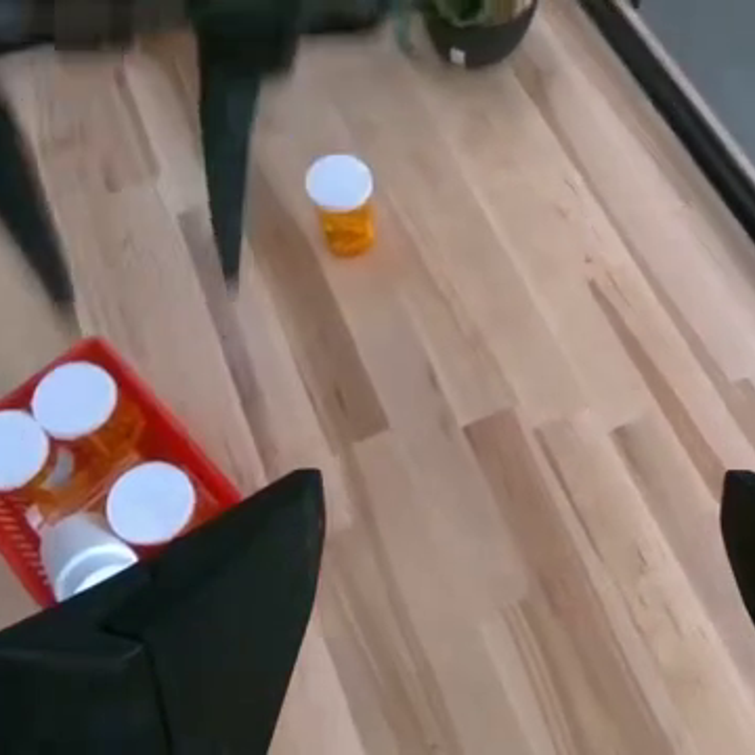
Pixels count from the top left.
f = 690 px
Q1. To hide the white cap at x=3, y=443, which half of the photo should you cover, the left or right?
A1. Left

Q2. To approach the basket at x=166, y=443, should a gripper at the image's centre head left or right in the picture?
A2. Left

